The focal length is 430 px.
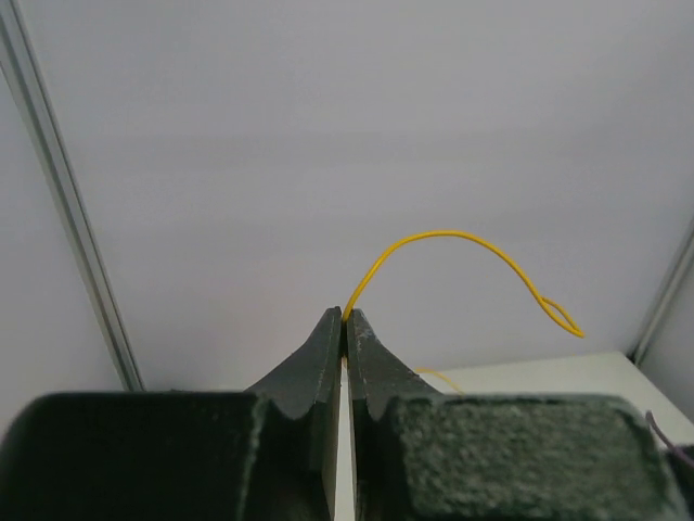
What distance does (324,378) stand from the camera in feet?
0.285

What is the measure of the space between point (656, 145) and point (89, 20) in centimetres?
95.0

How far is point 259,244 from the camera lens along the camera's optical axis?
76.5 cm

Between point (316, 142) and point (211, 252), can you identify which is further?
point (211, 252)

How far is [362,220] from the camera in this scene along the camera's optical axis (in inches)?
30.38

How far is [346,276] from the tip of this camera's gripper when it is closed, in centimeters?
68.0

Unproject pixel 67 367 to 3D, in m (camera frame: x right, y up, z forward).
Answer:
(-0.433, -0.153, 0.646)

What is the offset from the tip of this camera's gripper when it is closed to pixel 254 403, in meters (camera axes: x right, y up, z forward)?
(-0.006, 0.007, -0.116)

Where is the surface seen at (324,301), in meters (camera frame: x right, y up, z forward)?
(-0.050, -0.067, 0.851)

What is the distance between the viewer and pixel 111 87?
600 millimetres

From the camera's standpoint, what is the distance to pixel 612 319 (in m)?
1.010

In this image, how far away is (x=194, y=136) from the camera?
65.1 cm

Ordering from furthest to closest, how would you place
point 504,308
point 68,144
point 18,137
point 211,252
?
point 504,308 → point 211,252 → point 68,144 → point 18,137

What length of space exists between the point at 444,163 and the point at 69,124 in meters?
0.586

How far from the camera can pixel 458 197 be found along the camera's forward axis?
776mm

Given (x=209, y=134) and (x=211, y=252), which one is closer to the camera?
(x=209, y=134)

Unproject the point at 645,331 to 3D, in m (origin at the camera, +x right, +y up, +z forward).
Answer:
(0.739, -0.160, 1.050)

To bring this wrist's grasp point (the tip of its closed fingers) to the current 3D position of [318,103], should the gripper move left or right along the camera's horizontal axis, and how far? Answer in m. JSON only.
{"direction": "left", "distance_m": 0.047}

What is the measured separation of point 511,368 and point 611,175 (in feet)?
1.574

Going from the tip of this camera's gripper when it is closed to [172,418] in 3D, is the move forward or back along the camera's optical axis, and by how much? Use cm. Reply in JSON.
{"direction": "back", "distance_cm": 11.7}

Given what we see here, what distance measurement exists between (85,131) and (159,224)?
6.80 inches

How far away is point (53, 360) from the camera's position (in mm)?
608

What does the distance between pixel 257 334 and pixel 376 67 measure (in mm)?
546

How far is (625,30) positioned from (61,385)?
1.025 meters

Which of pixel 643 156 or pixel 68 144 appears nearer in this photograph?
pixel 68 144

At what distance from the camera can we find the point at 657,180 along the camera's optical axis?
32.46 inches

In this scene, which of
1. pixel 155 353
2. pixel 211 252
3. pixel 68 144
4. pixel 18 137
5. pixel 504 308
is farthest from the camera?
pixel 504 308
